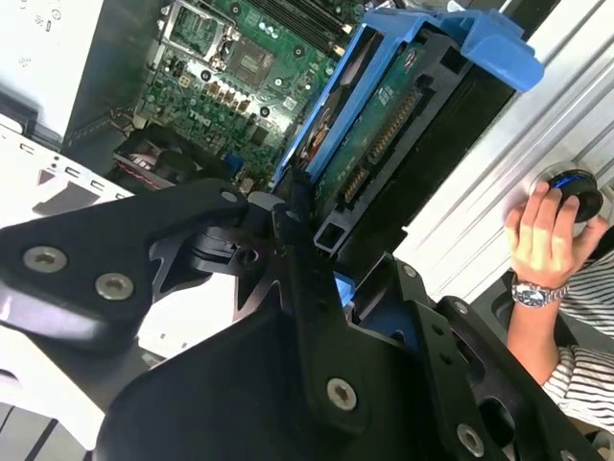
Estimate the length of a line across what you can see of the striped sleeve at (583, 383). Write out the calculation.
Real size ≈ 11.9 cm
Endpoints: (576, 417), (591, 350)
Apparent size = √((591 − 576)² + (417 − 350)²) = 69 px
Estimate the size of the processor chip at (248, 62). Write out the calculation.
Real size ≈ 4.1 cm
Endpoints: (233, 53), (267, 73)
Apparent size = √((267 − 233)² + (73 − 53)²) = 39 px
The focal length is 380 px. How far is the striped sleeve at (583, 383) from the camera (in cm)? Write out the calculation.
Distance = focal length × real size / apparent size = 380 × 11.9 / 69 = 65.5 cm
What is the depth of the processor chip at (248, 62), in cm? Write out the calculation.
Distance = focal length × real size / apparent size = 380 × 4.1 / 39 = 39.9 cm
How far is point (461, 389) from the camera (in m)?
0.08
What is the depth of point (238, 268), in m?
0.11
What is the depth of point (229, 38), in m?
0.39
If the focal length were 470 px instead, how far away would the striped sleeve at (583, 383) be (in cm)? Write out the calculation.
Distance = focal length × real size / apparent size = 470 × 11.9 / 69 = 81.1 cm
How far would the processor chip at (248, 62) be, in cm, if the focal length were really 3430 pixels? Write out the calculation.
Distance = focal length × real size / apparent size = 3430 × 4.1 / 39 = 360.6 cm
